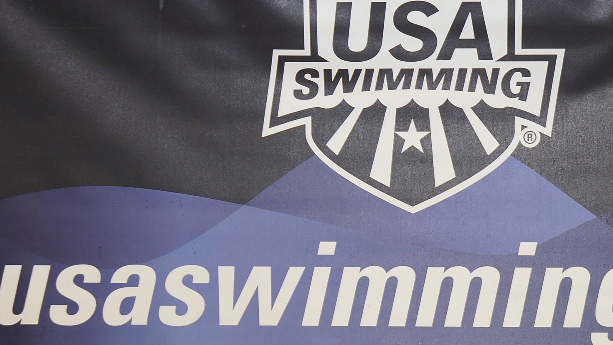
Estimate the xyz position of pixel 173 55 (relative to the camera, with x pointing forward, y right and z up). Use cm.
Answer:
(224, -37, 33)

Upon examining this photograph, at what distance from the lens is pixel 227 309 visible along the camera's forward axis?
235cm

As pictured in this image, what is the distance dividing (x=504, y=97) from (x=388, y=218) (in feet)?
1.57

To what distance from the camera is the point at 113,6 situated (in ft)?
7.34

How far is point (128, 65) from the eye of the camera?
2.26 meters

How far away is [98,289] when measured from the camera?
2386 mm

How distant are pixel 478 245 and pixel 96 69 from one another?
1.19 metres

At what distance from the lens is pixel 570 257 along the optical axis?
2.18 meters

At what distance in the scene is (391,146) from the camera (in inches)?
86.7

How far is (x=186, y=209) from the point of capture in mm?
2308

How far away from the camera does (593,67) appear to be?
81.9 inches

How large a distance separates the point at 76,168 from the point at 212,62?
19.8 inches

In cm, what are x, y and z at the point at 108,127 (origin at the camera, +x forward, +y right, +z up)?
(229, -56, 13)

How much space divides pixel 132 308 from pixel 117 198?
0.34 metres

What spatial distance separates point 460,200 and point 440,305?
324mm

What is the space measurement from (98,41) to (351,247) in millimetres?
920

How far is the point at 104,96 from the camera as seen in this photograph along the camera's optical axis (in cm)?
228

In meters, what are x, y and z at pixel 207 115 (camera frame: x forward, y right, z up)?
(2.26, -0.28, 0.16)
